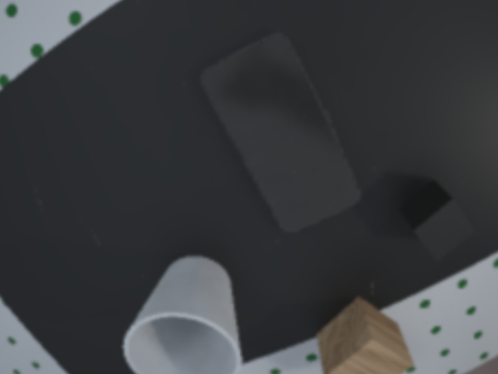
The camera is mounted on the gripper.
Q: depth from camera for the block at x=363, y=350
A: Approximately 0.313m
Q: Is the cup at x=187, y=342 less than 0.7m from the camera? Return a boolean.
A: True
